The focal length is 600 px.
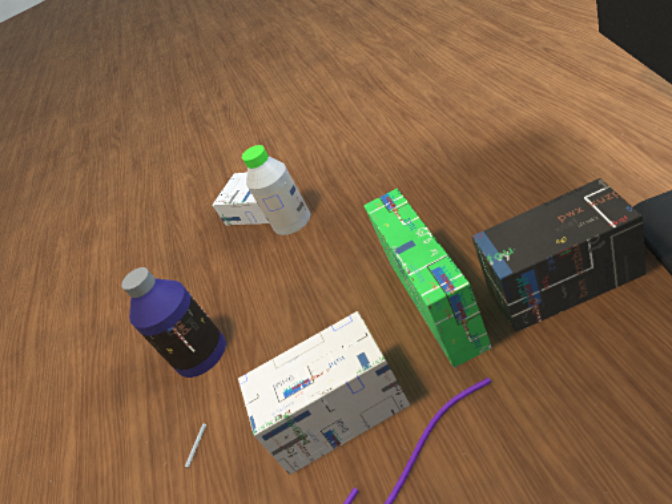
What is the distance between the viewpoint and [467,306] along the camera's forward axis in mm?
501

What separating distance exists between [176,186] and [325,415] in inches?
24.36

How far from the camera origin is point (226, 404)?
61.7 centimetres

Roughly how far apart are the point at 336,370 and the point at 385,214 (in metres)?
0.171

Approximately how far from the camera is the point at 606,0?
0.625 m

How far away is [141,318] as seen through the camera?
23.99 inches

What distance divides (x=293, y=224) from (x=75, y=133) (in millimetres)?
845

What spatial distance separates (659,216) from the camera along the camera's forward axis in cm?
56.4

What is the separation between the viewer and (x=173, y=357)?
25.23 inches

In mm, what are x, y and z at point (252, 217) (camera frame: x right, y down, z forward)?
(-116, -48, 826)

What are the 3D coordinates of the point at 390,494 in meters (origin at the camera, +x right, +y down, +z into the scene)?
(0.044, 0.194, 0.477)

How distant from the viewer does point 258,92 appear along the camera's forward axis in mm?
1161

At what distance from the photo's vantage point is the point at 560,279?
51.4 centimetres

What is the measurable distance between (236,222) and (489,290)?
399 millimetres

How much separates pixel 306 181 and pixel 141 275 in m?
0.327

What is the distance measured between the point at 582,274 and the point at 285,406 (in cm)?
28.0

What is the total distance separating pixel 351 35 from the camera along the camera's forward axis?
1.193 metres

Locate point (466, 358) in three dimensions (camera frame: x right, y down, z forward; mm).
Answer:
(119, 97, 539)
